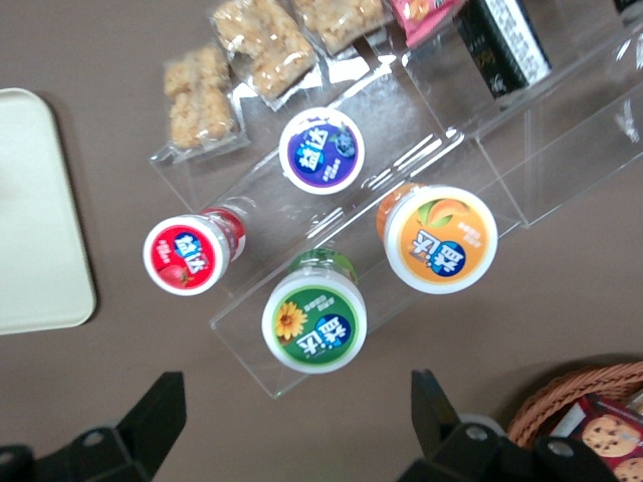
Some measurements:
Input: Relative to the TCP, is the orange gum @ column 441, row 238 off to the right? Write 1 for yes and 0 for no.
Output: 1
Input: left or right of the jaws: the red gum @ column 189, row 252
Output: left
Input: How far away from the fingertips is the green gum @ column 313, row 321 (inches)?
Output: 1.9 in
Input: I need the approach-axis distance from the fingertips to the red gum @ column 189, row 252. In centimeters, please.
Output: 11.2 cm
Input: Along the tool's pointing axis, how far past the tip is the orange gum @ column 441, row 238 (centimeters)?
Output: 4.4 cm
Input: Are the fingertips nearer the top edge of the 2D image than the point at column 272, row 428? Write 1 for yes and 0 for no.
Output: 1
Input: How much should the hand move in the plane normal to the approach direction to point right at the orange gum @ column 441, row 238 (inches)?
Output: right 2.6 in, up 2.0 in
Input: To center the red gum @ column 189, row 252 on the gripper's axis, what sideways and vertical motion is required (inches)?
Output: left 3.3 in, up 1.3 in
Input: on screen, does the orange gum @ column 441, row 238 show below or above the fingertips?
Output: above
